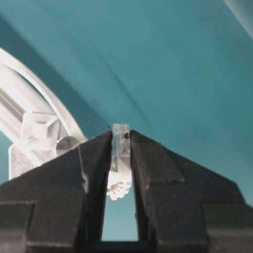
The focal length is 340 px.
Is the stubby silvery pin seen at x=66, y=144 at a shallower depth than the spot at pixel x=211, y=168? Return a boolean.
true
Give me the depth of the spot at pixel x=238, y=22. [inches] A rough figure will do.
9 in
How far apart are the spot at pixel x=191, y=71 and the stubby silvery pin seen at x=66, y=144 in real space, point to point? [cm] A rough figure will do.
11 cm
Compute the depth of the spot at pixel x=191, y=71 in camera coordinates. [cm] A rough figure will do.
23 cm
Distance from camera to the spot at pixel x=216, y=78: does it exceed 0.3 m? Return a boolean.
false
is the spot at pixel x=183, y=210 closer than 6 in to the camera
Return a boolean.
true
